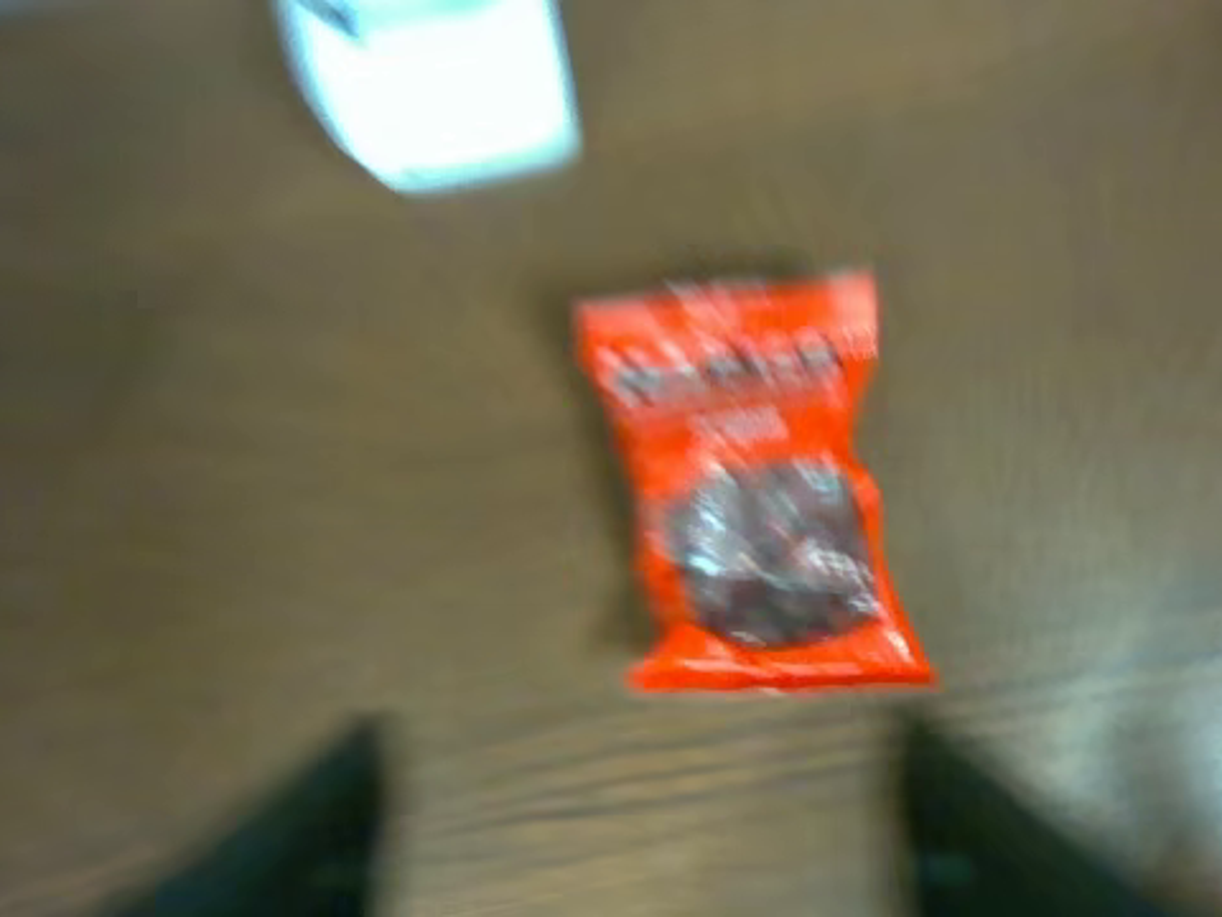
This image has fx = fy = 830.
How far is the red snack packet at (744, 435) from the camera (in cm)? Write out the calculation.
Physical size ≈ 16.0 cm
Opposite edges: (722, 286), (782, 689)
Size in the image = √((782 − 722)² + (689 − 286)²) = 407 px
Depth = focal length × physical size / size in the image = 830 × 16.0 / 407 = 32.6 cm
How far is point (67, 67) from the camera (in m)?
0.385
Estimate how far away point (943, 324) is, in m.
0.356
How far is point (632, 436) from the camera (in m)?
0.322
